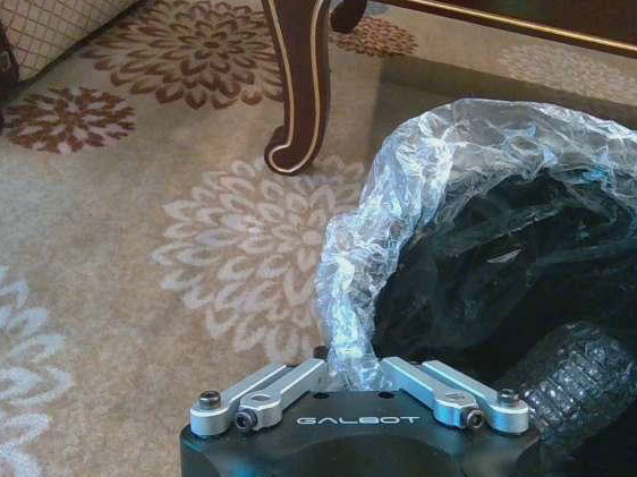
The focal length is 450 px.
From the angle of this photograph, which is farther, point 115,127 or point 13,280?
point 115,127

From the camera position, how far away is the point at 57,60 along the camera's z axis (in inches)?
38.38

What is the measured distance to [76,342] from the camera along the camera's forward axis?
53.2 centimetres

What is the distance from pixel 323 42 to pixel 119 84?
516 millimetres

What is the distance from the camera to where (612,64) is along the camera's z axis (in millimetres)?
1473

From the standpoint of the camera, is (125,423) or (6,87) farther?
(6,87)

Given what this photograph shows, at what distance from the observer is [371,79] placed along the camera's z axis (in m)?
1.130

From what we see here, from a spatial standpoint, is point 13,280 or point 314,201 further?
point 314,201

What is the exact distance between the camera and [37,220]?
0.660 m

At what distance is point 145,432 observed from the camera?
18.53 inches

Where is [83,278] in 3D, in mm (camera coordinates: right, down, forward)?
(-313, 53, 598)

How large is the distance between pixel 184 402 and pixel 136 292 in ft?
0.566

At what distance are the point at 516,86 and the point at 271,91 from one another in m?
0.685

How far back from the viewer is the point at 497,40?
4.836 ft

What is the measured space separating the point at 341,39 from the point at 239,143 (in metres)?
0.612

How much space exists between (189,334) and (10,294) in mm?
235

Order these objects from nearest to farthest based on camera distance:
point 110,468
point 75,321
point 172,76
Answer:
1. point 110,468
2. point 75,321
3. point 172,76

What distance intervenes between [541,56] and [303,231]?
3.835 feet

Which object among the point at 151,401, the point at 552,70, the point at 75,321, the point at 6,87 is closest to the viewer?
the point at 151,401

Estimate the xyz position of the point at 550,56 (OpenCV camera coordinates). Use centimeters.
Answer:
(74.4, -58.5, 144.2)

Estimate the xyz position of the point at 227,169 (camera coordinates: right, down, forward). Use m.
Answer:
(-0.160, -0.122, 0.804)

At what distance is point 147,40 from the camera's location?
110.6 cm

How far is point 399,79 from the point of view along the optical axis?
1.153 m
